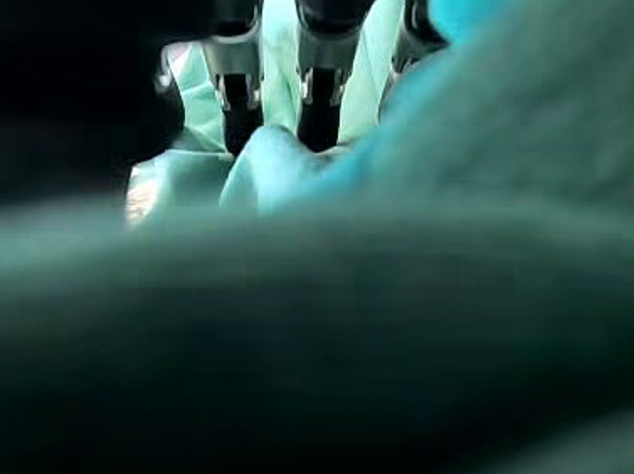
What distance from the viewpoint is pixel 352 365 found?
5.0 cm

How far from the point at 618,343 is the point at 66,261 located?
5.7 centimetres

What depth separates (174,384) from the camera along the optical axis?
0.152 feet

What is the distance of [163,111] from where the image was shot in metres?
0.07

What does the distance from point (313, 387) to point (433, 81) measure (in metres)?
0.04

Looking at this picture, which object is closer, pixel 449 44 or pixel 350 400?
pixel 350 400

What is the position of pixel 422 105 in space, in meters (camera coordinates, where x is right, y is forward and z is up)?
(0.011, 0.058, 0.014)

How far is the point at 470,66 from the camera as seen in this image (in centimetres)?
6.8

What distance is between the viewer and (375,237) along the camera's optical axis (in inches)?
2.14

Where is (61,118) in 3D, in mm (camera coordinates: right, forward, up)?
(-32, 62, 15)

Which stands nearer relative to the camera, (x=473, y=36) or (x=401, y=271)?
(x=401, y=271)

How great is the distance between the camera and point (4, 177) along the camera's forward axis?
6.1cm

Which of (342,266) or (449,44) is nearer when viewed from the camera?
(342,266)

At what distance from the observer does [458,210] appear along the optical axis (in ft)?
0.19

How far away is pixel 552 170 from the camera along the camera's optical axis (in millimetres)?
64

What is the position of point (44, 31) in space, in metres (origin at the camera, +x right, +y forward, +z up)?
(-0.037, 0.069, 0.028)

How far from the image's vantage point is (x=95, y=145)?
0.07m

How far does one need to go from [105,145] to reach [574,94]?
0.06 meters

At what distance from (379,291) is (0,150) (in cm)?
4.8
